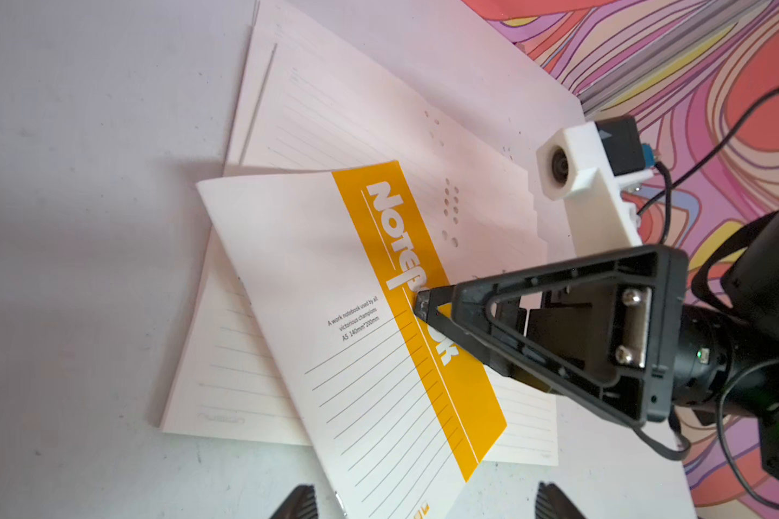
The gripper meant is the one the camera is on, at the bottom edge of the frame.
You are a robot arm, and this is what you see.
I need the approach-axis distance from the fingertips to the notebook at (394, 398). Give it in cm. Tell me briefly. Estimated 10.7 cm.
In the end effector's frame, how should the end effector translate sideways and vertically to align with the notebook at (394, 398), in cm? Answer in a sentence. It's 1.8 cm to the left and 6.0 cm down.
